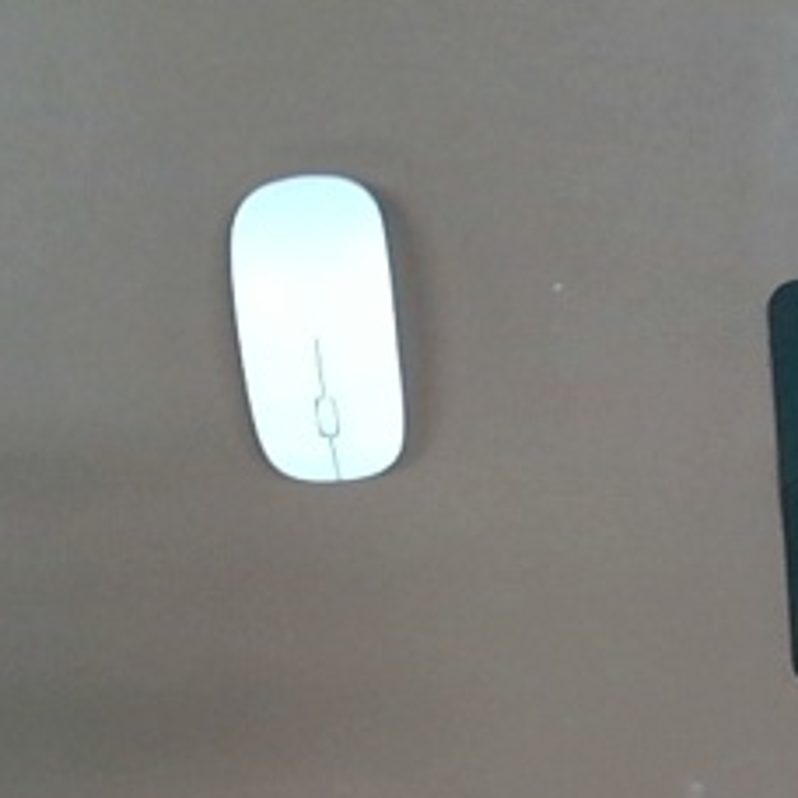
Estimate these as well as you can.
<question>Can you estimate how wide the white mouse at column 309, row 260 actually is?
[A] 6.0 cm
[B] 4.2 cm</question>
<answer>A</answer>
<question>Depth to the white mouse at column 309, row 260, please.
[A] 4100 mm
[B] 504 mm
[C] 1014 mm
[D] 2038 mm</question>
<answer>B</answer>
